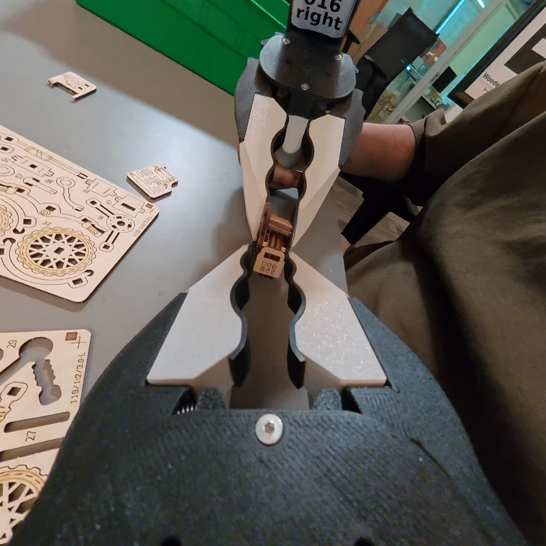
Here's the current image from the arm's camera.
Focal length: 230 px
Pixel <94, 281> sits 13 cm from the camera.
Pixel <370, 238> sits 189 cm from the camera.
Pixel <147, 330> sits 8 cm from the camera.
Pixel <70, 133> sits 18 cm from the camera.
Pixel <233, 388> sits 15 cm from the camera.
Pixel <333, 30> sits 16 cm from the camera.
